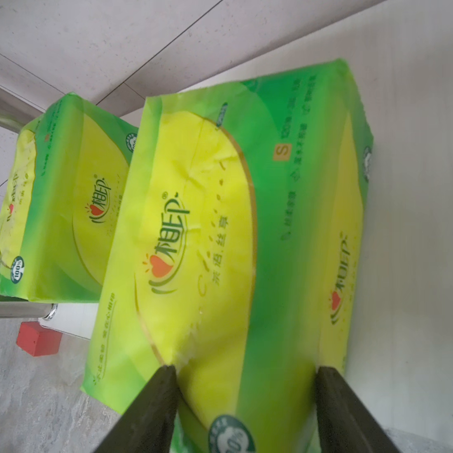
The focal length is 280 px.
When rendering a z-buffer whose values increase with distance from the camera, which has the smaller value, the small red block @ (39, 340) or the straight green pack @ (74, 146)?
the straight green pack

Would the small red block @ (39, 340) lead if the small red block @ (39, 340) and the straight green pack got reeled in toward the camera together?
no

